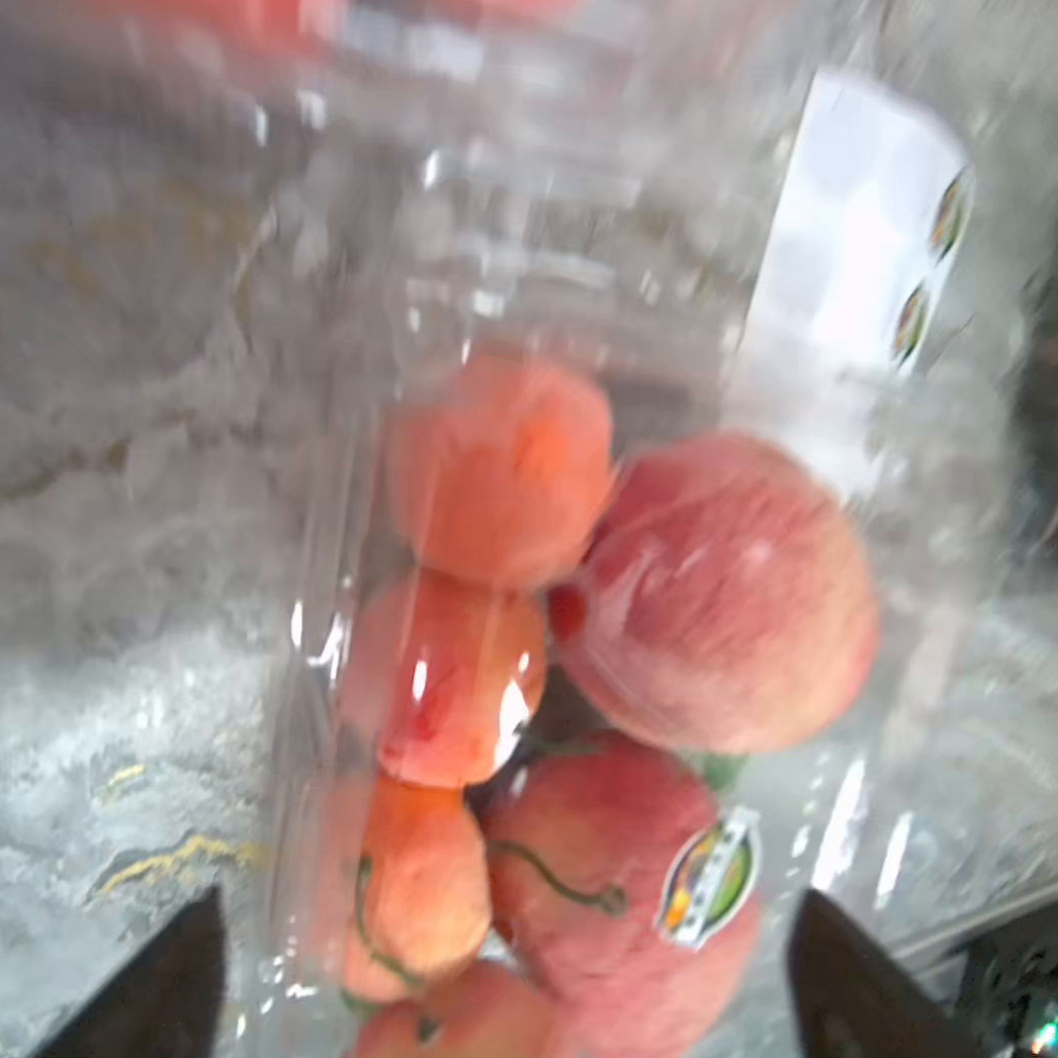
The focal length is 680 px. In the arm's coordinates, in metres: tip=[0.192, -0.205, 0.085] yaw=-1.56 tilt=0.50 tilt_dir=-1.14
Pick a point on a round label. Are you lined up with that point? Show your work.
Round label: at (705, 875)
Where the gripper would land: (364, 687)
Error right in the picture ≈ 0.058 m
Error up in the picture ≈ -0.030 m
Picture right, in the arm's axes = (cos(yaw), sin(yaw)) = (cos(-1.56), sin(-1.56)) = (0.011, -1.000)
Picture up, in the arm's axes = (-sin(yaw), cos(yaw)) = (1.000, 0.011)
Move = error right × picture right + error up × picture up = 0.058 × (0.011, -1.000) + (-0.030) × (1.000, 0.011) = (-0.029, -0.058) m
Target = tip + move = (0.192, -0.205) + (-0.029, -0.058) = (0.163, -0.263) m
Length of the move = √((-0.029)² + (-0.058)²) = 0.065 m
Lined up (within 0.02 m)? 0.065 ≥ 0.02, so no
